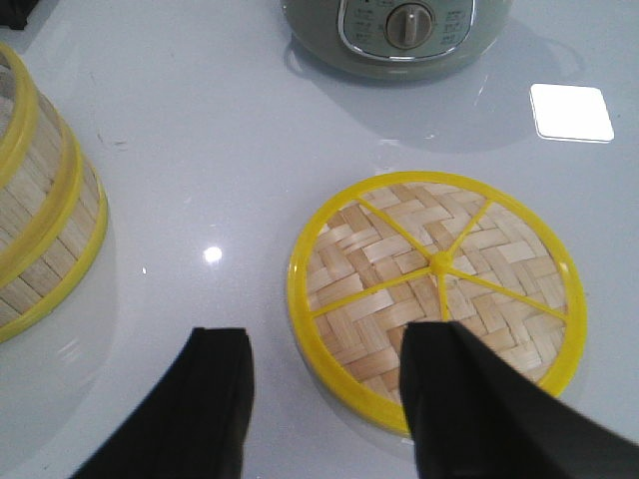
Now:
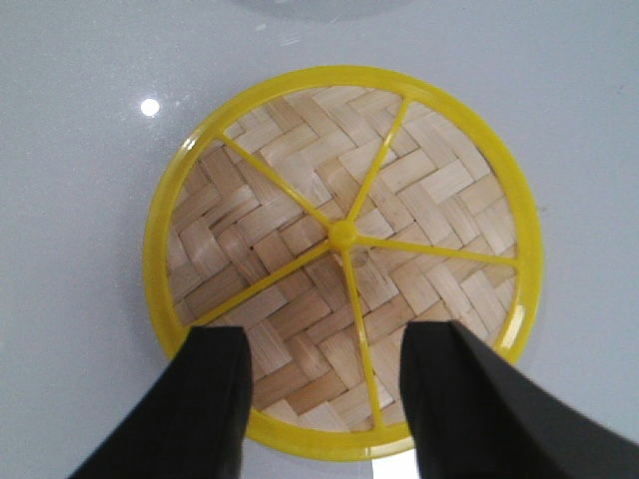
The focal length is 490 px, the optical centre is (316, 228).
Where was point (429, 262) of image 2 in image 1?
[501, 299]
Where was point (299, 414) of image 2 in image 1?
[389, 390]
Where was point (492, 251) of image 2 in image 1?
[548, 305]
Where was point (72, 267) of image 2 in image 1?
[232, 266]
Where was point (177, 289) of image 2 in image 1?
[311, 285]
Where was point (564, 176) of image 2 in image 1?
[603, 276]
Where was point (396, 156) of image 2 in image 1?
[481, 228]
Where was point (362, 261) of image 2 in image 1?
[452, 287]
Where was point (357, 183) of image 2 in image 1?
[453, 238]
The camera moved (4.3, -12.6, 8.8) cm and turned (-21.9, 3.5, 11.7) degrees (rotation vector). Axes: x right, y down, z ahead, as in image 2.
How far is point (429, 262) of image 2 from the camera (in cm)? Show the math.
Match in image 1: (501, 299)
Lens distortion: small
Corrected for the turn = (501, 299) rotated by (21.9, -3.5, -11.7) degrees = (464, 74)
Shift in y = 74 − 262 = -188 px
Pixels from centre = 74 − 228 = -154 px
Depth = (focal length × move down − pixels from centre × move ahead) / shift = (490 × (-12.6) − (-154) × 8.8) / (-188) = (-6174 − (-1355.2)) / (-188) = -4818.8 / (-188) = 25.6 cm
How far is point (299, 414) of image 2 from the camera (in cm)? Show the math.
Match in image 1: (389, 390)
Lens distortion: small
Corrected for the turn = (389, 390) rotated by (21.9, -3.5, -11.7) degrees = (367, 184)
Shift in y = 184 − 414 = -230 px
Pixels from centre = 184 − 228 = -44 px
Depth = (focal length × move down − pixels from centre × move ahead) / shift = (490 × (-12.6) − (-44) × 8.8) / (-230) = (-6174 − (-387.2)) / (-230) = -5786.8 / (-230) = 25.2 cm
